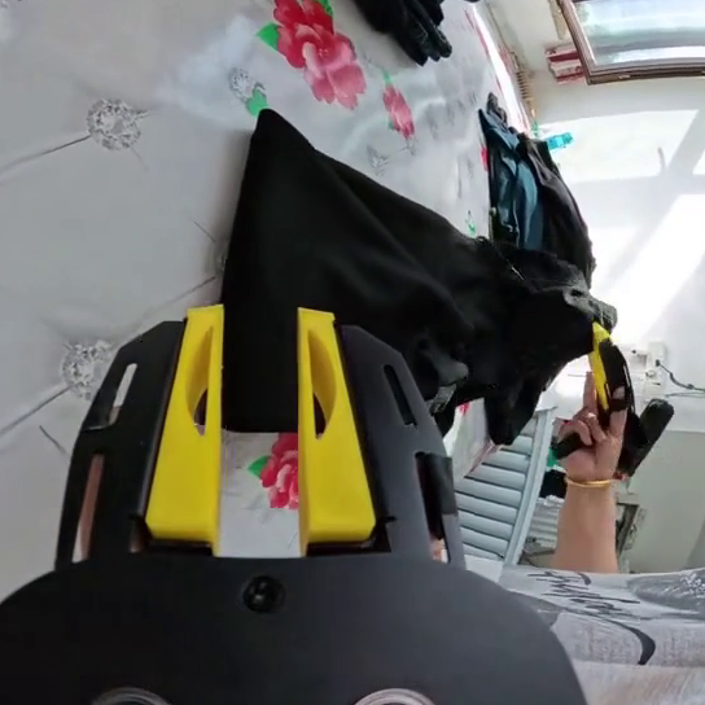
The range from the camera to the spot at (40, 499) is 12 cm.
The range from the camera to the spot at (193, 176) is 17 cm.
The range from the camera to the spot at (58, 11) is 9 cm.
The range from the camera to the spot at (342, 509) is 7 cm.
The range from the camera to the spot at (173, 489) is 6 cm.
